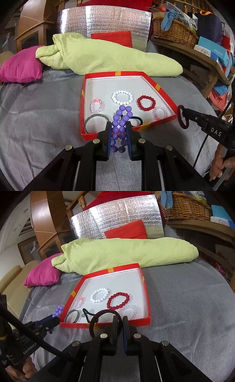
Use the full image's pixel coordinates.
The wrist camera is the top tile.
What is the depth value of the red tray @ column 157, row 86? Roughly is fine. Roughly 32 centimeters from the viewpoint.
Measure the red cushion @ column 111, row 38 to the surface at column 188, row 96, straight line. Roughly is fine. 83 centimeters
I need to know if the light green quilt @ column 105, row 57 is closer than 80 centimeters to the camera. yes
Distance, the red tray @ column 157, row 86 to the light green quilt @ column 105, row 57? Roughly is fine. About 26 centimeters.
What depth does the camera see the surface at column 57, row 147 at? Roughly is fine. It's about 15 centimeters away.
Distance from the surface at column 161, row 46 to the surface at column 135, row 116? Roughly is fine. Looks like 112 centimeters.
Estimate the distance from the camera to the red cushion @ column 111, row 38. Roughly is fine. Roughly 74 centimeters from the viewpoint.
